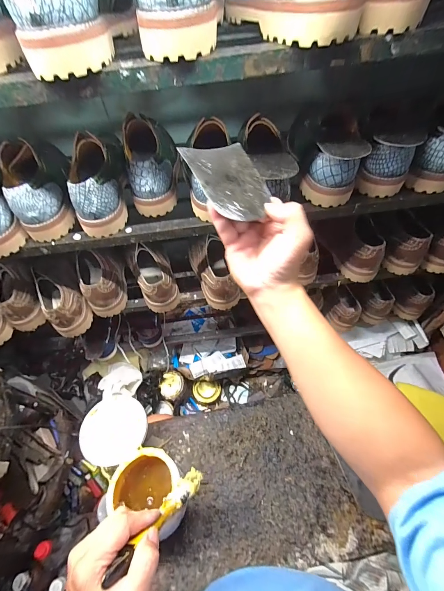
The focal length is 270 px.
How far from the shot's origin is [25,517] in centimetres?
61.6

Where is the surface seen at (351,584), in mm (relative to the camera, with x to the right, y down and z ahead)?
(172, 386, 356)

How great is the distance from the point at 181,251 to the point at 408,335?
77.6cm

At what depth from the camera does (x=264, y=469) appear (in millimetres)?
456

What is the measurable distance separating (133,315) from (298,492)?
2.102 feet

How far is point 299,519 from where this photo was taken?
405mm

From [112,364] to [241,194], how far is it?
820mm

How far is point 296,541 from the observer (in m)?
0.391

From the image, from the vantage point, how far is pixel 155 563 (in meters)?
0.253

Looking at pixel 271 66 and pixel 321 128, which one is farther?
pixel 321 128

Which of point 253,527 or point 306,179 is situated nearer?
point 253,527

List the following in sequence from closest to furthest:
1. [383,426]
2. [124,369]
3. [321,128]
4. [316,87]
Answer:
[383,426], [321,128], [316,87], [124,369]

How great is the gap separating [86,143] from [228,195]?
0.330 m

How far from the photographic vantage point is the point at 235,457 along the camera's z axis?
0.473 meters

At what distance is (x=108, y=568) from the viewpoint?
249 mm

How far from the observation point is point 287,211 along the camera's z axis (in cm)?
28.5

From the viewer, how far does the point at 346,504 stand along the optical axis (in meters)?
0.413

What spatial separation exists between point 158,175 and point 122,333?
26.03 inches

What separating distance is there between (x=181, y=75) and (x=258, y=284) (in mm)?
257

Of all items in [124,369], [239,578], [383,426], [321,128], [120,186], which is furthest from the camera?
[124,369]

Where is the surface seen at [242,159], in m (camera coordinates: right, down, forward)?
(0.026, -0.169, 0.329)

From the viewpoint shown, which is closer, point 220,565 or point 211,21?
point 211,21

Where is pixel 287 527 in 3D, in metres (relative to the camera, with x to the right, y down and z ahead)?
(0.099, 0.350, 0.401)
